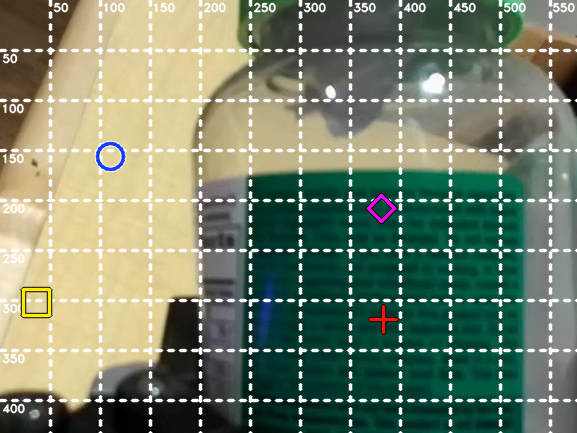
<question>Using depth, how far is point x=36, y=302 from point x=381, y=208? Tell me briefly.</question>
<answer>About 21.8 centimeters, straight-line.</answer>
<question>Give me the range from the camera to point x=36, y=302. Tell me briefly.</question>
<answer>It's 29.2 centimeters away.</answer>
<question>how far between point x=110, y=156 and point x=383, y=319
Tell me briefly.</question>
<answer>About 29.9 centimeters, straight-line.</answer>
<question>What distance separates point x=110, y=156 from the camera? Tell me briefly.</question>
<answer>Depth: 38.6 centimeters.</answer>
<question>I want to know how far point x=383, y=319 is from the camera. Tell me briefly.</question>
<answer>Roughly 11.3 centimeters.</answer>
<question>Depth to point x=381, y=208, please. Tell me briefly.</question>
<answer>Depth: 11.5 centimeters.</answer>
